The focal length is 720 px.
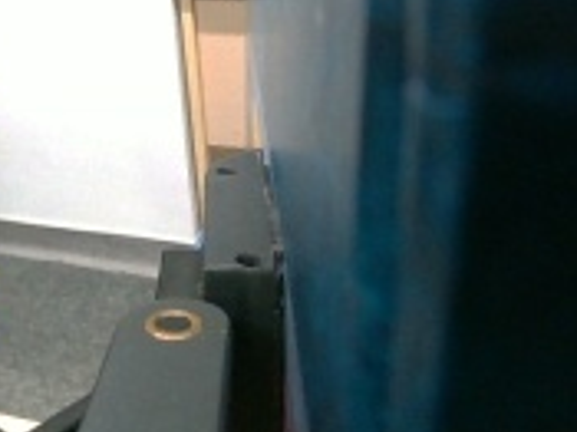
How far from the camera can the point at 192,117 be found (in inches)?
59.59

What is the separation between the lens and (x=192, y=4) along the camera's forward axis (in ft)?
4.59

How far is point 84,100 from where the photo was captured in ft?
5.09

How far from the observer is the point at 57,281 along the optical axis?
1.69 meters

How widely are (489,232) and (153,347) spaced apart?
0.04 meters

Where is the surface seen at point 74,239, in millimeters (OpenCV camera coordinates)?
(-534, 56, 1750)

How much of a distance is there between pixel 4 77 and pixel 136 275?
553mm

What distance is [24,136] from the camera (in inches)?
64.66

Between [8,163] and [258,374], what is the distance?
5.745ft

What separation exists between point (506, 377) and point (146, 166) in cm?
159.9

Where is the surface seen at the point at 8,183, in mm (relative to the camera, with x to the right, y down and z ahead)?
(-699, -83, 1730)

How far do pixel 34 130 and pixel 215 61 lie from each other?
19.32 inches

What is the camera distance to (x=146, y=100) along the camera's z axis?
151.6 centimetres

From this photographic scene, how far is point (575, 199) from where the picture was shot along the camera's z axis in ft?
0.14

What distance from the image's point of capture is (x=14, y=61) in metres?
1.54

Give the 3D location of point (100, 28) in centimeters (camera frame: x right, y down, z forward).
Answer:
(-39.6, -39.5, 145.4)

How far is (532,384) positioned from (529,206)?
0.039ft

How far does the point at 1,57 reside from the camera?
5.074 ft
